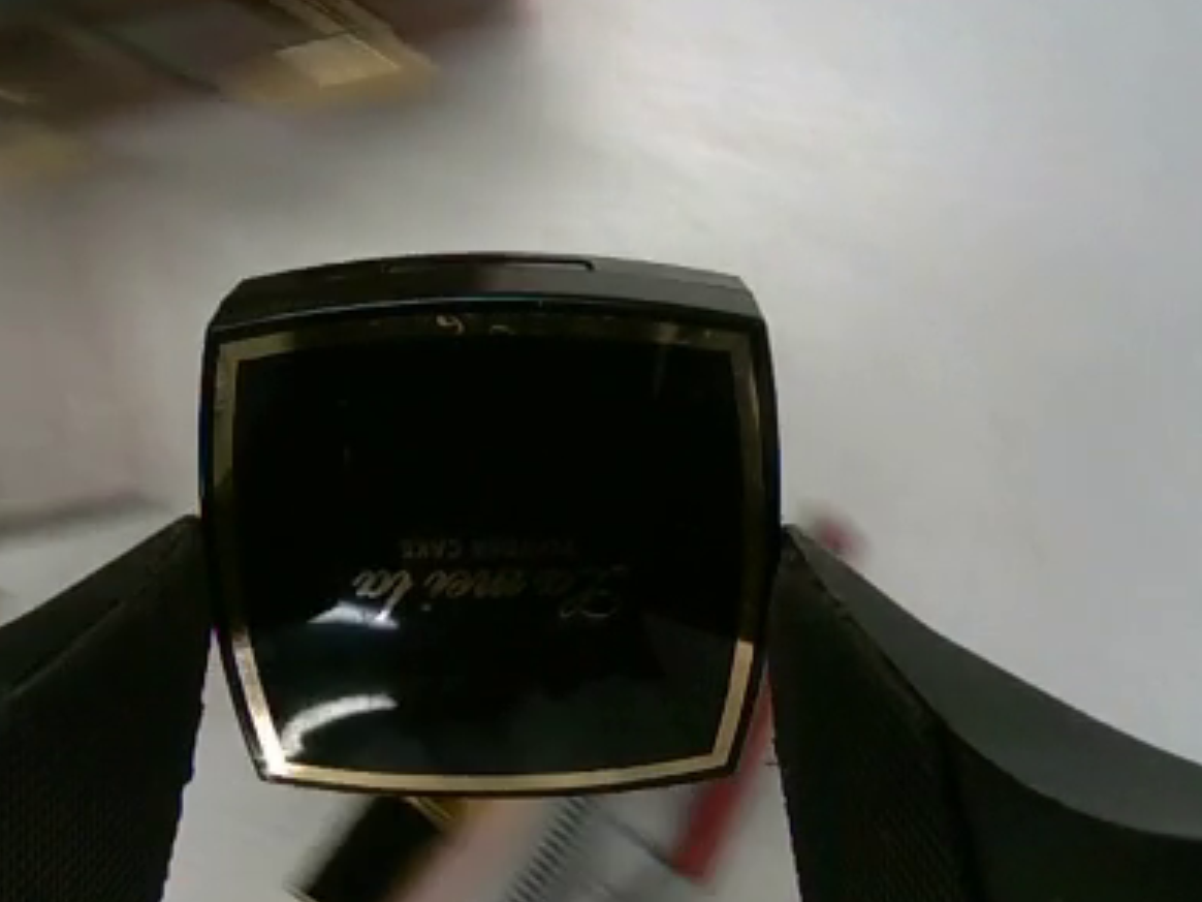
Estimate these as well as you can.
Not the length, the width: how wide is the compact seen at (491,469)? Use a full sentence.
The real width of the compact seen at (491,469) is roughly 6.4 cm.
